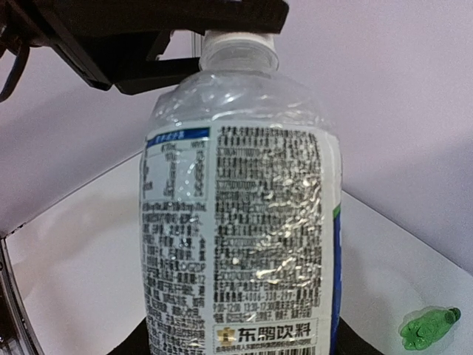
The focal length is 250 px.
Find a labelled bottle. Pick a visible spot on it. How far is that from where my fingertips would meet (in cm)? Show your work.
Where the fingertips would meet: pixel (240, 306), depth ≈ 9.3 cm
Labelled bottle: pixel (236, 222), depth ≈ 5.7 cm
Ahead = object depth - fingertip depth = 5.7 - 9.3 = -3.6 cm
Right of the fingertips ≈ -0.1 cm
Down from the fingertips ≈ -4.2 cm
Distance = √(ahead² + right² + down²) = √((-3.6)² + (-0.1)² + (-4.2)²) = 5.5 cm
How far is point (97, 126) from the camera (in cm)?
56.3
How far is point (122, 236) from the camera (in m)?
0.461
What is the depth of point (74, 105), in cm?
48.4
